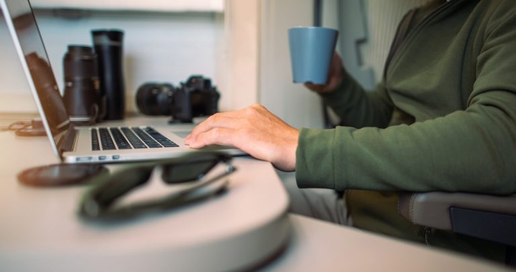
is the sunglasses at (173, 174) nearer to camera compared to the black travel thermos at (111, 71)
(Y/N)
Y.
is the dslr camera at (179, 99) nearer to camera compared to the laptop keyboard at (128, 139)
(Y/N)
N.
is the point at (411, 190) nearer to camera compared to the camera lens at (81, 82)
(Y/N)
Y.
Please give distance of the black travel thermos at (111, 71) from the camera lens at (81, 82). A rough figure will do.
12 centimeters or so.
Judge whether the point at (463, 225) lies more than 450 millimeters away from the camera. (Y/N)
Y.
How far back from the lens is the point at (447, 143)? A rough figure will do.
Approximately 65 centimeters.
